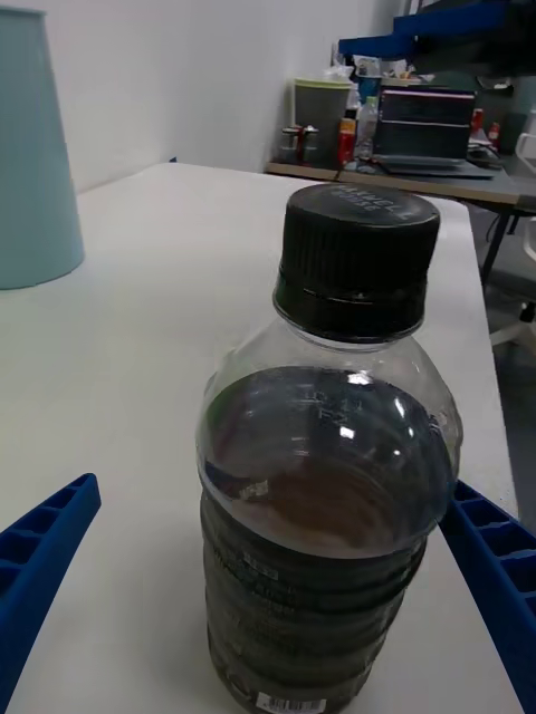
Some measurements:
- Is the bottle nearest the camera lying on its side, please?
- No, it's standing upright.
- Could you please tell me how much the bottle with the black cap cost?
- I'm afraid the photo doesn't show what the bottle cost, so I can't tell.
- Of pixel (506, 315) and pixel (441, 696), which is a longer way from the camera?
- The farther one is pixel (506, 315).
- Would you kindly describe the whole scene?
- A clear bottle with a black cap and dark liquid inside stands on a white table, with blue gripper fingers at the edges of the view. A light blue container is on the left. In the background, there is a cluttered desk with an open laptop and various other items.
